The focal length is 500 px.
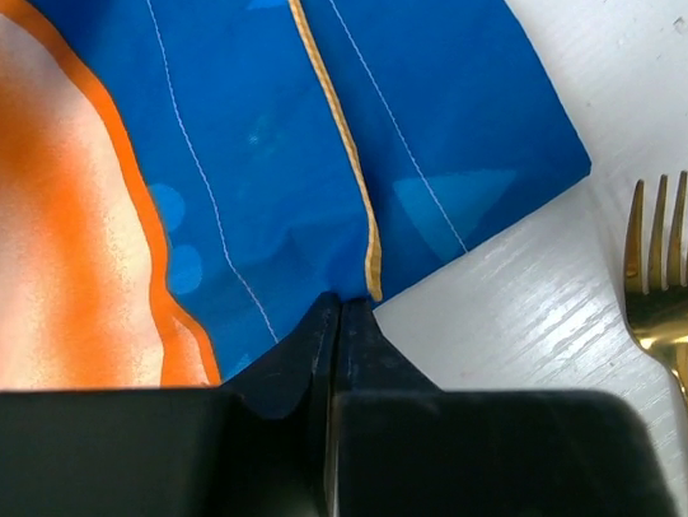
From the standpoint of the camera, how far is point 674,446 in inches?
5.59

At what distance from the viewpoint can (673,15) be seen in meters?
0.143

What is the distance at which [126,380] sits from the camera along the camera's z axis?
161mm

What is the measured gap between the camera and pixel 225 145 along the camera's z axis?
0.152 metres

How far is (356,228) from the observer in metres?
0.145

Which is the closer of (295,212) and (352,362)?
(352,362)

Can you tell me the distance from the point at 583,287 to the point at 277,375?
0.103m

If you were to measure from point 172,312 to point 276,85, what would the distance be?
0.251ft

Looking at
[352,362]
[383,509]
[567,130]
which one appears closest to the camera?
[383,509]

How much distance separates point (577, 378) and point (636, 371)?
17 mm

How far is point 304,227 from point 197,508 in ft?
0.380

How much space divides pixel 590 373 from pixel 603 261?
34 millimetres

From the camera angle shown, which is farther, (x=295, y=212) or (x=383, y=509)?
(x=295, y=212)

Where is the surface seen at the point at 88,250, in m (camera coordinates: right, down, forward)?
(-0.083, -0.003, 0.163)

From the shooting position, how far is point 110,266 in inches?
6.38

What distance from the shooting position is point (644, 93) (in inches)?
5.67

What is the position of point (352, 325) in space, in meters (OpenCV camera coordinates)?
(0.002, 0.015, 0.115)

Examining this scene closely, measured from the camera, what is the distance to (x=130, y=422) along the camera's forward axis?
0.034m

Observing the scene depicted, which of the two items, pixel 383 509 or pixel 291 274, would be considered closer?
pixel 383 509

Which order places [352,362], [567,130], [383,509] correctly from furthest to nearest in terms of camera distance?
1. [567,130]
2. [352,362]
3. [383,509]

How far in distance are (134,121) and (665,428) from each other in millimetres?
187

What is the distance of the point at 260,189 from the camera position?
15.1cm

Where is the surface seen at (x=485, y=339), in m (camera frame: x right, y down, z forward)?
(0.043, 0.025, 0.150)
